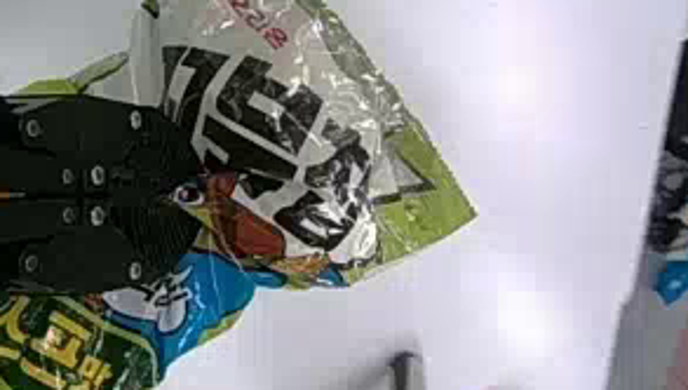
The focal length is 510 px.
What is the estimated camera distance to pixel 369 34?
326 millimetres

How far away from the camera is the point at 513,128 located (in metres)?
0.423

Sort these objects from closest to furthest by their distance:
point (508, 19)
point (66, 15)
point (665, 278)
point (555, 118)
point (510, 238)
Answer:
point (66, 15)
point (508, 19)
point (555, 118)
point (510, 238)
point (665, 278)

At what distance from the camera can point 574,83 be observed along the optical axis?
422 mm

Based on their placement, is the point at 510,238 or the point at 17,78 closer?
the point at 17,78

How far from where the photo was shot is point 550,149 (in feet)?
1.497

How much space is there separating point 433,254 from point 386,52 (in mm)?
209

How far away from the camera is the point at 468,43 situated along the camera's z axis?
36.0 centimetres

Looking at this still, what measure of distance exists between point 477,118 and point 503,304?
0.854ft

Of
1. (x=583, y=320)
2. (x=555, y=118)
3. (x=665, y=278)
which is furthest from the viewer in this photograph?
(x=665, y=278)

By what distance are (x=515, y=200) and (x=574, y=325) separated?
29.9 cm

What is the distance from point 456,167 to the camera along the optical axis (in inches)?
16.60

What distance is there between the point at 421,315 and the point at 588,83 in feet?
0.885

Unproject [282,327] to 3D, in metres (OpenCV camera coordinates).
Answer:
(-0.053, 0.116, 0.446)

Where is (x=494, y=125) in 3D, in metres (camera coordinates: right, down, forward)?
(0.123, -0.057, 0.413)

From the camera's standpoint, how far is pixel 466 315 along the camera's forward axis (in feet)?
1.808

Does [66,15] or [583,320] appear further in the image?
[583,320]

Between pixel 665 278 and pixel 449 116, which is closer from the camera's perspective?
pixel 449 116

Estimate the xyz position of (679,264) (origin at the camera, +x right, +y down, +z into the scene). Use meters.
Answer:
(1.646, 0.340, 2.434)

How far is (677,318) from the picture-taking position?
2.924 meters

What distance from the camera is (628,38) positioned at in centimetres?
41.8

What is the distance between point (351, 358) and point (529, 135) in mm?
274

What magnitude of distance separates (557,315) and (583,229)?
14.8 centimetres
